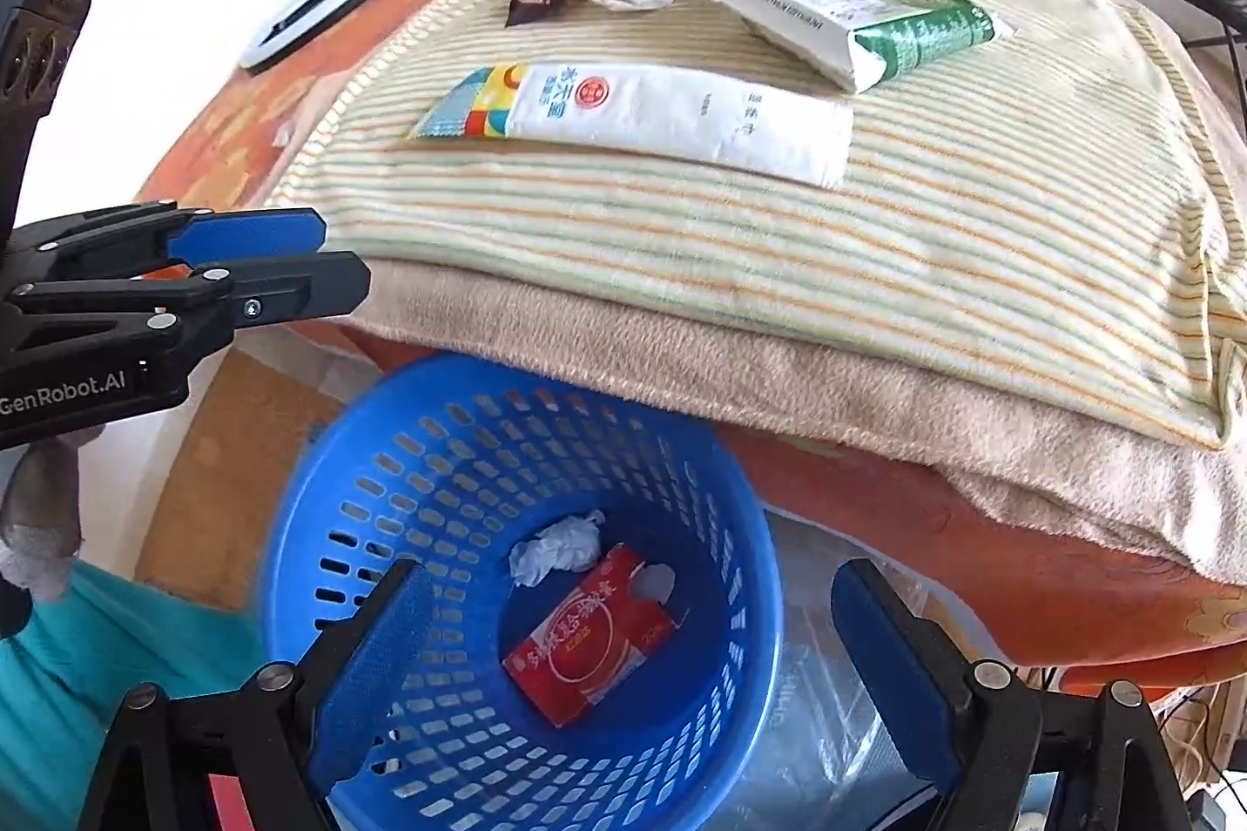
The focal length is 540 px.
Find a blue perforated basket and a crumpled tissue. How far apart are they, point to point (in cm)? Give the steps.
Blue perforated basket: at (468, 379), depth ~ 25.8 cm
Crumpled tissue: at (555, 549), depth ~ 43.4 cm
Difference in the image plane ~ 13.0 cm
Depth difference = 43.4 - 25.8 = 17.6 cm
Distance = sqrt(difference in the image plane**2 + depth difference**2) = sqrt(13.0**2 + 17.6**2) = 21.9 cm
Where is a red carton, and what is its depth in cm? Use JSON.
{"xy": [590, 638], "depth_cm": 40.1}
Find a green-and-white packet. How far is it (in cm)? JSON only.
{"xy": [868, 16], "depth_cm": 16.3}
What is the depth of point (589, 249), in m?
0.178
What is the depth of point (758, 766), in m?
0.349
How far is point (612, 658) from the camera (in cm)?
39.1
